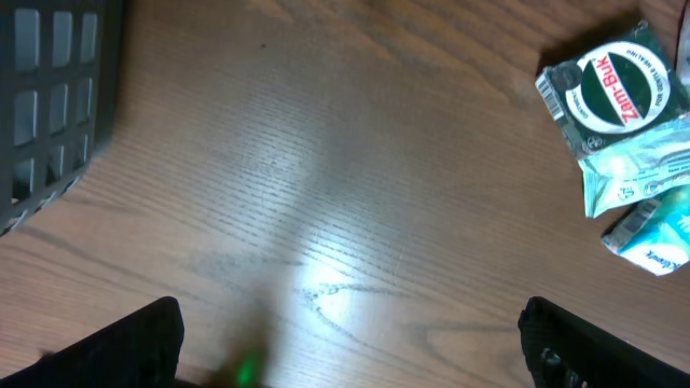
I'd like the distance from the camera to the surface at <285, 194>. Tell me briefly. Around 280 mm.
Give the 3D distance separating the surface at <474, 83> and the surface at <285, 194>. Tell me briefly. I get 163 mm.
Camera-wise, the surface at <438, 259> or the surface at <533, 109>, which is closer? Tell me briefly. The surface at <533, 109> is closer.
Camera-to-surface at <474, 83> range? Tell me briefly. The surface at <474, 83> sits about 244 mm away.
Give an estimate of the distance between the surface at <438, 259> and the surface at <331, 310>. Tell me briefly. Looks like 109 mm.
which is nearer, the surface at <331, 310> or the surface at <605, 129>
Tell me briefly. The nearer one is the surface at <605, 129>.
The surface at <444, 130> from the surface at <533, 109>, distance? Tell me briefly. It comes to 64 mm.
